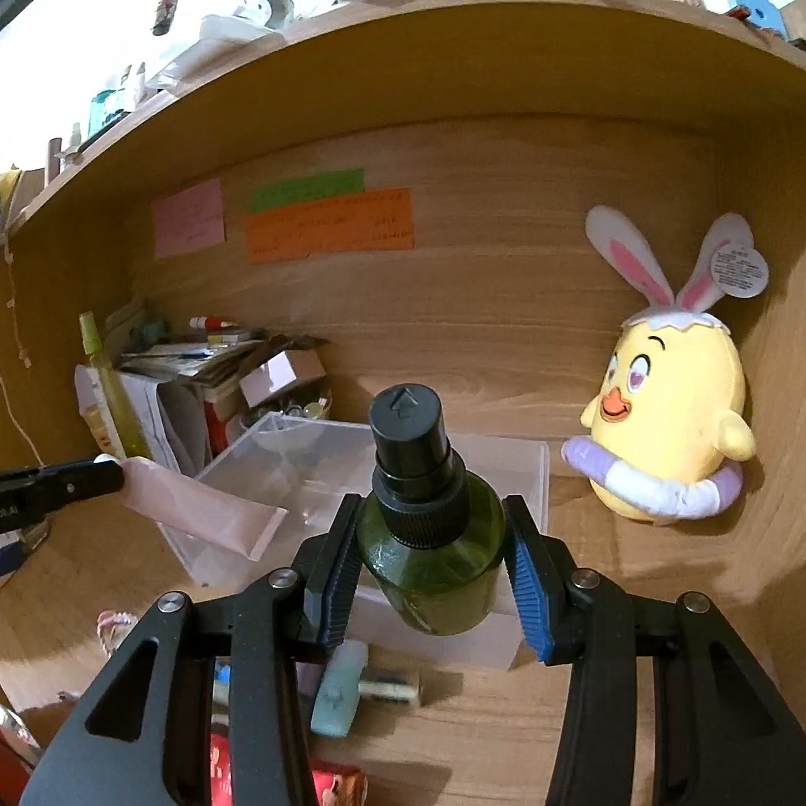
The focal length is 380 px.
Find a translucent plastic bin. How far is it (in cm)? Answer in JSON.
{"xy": [301, 465], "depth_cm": 36.8}
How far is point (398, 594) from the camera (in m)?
0.093
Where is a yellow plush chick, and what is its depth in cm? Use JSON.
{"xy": [666, 410], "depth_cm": 23.4}
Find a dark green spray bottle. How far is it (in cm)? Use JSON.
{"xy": [431, 521], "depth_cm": 8.3}
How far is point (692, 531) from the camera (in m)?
0.272
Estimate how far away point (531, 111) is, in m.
0.255
